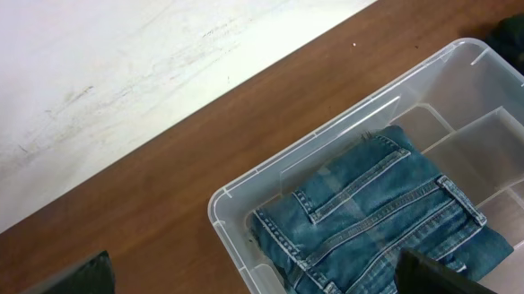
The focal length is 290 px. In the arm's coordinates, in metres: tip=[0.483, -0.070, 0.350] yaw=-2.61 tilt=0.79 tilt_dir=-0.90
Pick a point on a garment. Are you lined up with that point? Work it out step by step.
Garment: pixel (376, 205)
Where the gripper would land if lowered vertically: (283, 263)
Offset right in the picture ~ 0.111 m
Offset up in the picture ~ 0.066 m
Picture right, in the arm's axes = (cos(yaw), sin(yaw)) = (cos(-2.61), sin(-2.61)) = (-0.862, -0.507)
Picture up, in the arm's axes = (-sin(yaw), cos(yaw)) = (0.507, -0.862)
Move = offset right * picture right + offset up * picture up = 0.111 * (-0.862, -0.507) + 0.066 * (0.507, -0.862) = (-0.062, -0.113) m
Target = tip + move = (0.483, -0.070) + (-0.062, -0.113) = (0.421, -0.183) m
Distance to move = sqrt((-0.062)**2 + (-0.113)**2) = 0.129 m
Lined up (within 0.02 m)? 0.129 >= 0.02, so no
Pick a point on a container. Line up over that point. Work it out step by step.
Container: pixel (464, 104)
Where the gripper would land if lowered vertically: (283, 263)
Offset right in the picture ~ 0.257 m
Offset up in the picture ~ 0.213 m
Picture right, in the arm's axes = (cos(yaw), sin(yaw)) = (cos(-2.61), sin(-2.61)) = (-0.862, -0.507)
Picture up, in the arm's axes = (-sin(yaw), cos(yaw)) = (0.507, -0.862)
Move = offset right * picture right + offset up * picture up = 0.257 * (-0.862, -0.507) + 0.213 * (0.507, -0.862) = (-0.114, -0.314) m
Target = tip + move = (0.483, -0.070) + (-0.114, -0.314) = (0.369, -0.384) m
Distance to move = sqrt((-0.114)**2 + (-0.314)**2) = 0.334 m
Lined up before moving (within 0.02 m)? 0.334 >= 0.02, so no
